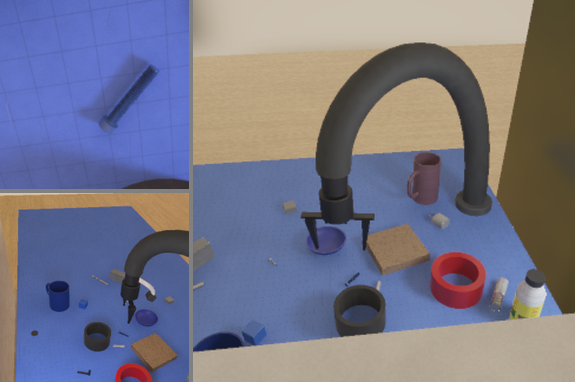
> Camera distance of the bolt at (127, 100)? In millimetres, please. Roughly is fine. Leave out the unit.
160
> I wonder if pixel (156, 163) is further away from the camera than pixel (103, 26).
Yes
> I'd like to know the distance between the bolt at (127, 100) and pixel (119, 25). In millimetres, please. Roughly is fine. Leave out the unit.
35
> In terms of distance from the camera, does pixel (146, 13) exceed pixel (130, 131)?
No
